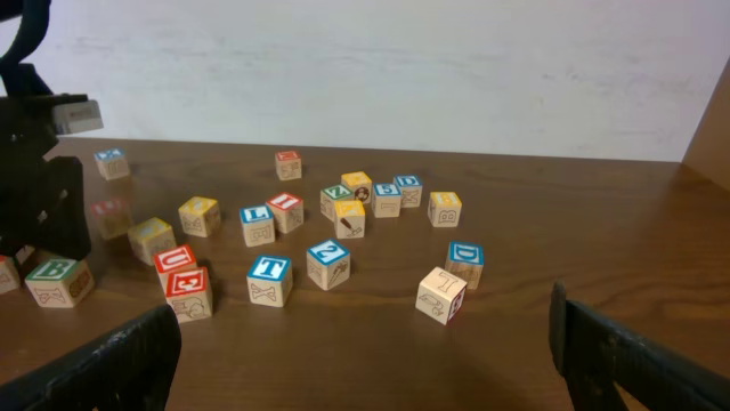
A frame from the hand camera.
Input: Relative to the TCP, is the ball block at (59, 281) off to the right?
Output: no
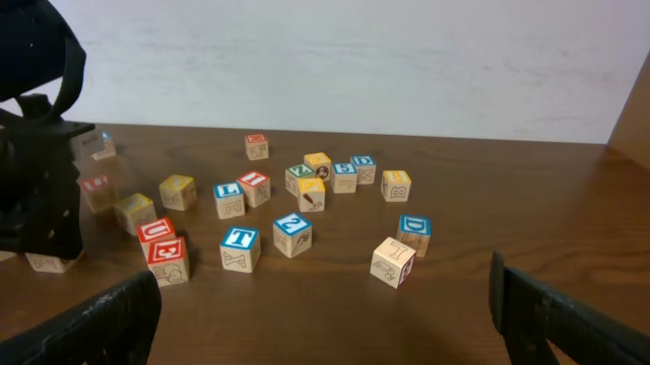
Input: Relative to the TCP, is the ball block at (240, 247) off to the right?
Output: no
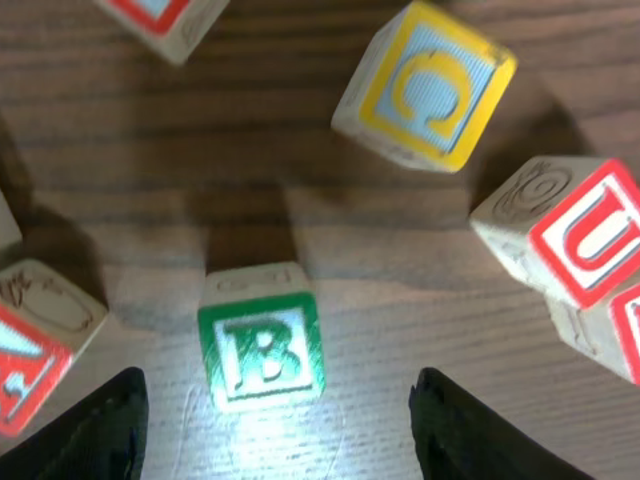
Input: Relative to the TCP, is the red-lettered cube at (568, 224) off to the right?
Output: yes
